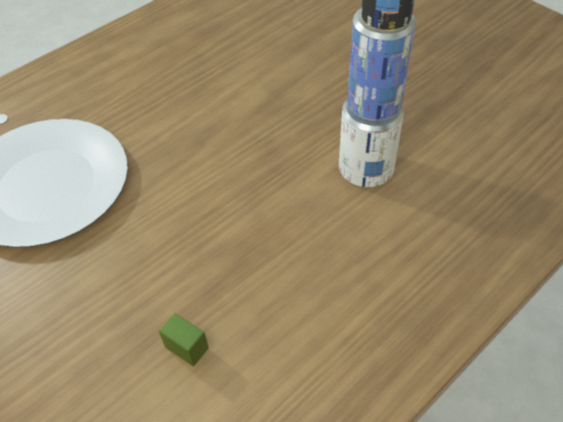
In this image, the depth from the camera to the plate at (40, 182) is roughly 826 mm.
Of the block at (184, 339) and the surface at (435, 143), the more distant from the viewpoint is the surface at (435, 143).
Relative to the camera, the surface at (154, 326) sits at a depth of 692 mm.
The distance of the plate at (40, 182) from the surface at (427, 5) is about 696 mm.
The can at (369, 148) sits 747 mm from the camera.
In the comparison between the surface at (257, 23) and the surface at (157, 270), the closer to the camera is the surface at (157, 270).
